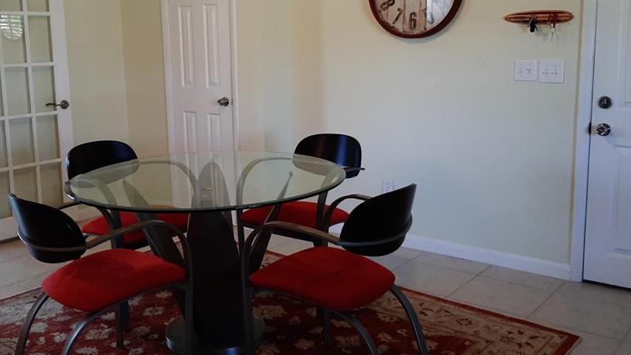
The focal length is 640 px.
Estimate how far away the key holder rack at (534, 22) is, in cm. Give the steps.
Opposite edges: (503, 18), (573, 18)
True span ≈ 37.5 cm
Span in the image = 573 - 503 = 70 px
Depth = focal length × true span / span in the image = 640 × 37.5 / 70 = 342.9 cm
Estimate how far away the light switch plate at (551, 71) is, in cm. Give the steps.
Opposite edges: (538, 71), (564, 71)
True span ≈ 14.2 cm
Span in the image = 564 - 538 = 26 px
Depth = focal length × true span / span in the image = 640 × 14.2 / 26 = 349.5 cm
